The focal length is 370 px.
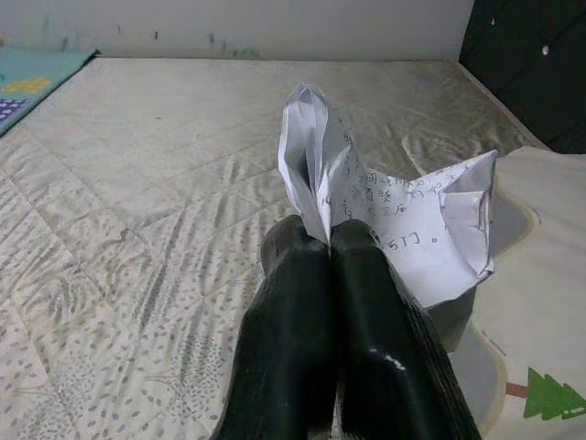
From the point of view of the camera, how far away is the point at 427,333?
0.213ft

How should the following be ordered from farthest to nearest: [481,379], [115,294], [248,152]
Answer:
[248,152] > [115,294] > [481,379]

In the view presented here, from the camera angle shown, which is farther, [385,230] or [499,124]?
[499,124]

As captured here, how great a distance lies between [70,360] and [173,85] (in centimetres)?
79.7

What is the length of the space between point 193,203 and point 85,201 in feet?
0.63

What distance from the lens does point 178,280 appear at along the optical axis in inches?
20.91

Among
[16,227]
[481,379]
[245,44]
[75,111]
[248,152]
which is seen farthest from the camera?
[245,44]

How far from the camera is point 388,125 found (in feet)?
2.88

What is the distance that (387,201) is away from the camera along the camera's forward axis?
0.13m

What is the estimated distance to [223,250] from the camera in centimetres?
57.4

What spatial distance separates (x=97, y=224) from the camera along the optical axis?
0.62m

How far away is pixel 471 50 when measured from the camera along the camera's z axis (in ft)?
3.59

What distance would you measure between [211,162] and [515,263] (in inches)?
21.88

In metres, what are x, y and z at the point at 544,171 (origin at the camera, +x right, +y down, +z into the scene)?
(0.348, -0.063, 0.517)

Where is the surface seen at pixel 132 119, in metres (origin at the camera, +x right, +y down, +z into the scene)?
(-0.378, -0.232, 0.888)

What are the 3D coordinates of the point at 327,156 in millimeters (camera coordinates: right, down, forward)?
(9, -16, 101)

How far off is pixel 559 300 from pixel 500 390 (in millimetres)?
104

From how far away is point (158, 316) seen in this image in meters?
0.49

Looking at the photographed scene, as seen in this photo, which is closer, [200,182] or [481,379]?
[481,379]

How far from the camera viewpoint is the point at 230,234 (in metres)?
0.60

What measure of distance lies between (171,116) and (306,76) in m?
0.41

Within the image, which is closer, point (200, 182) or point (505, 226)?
point (505, 226)

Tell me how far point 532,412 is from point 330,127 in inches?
12.87
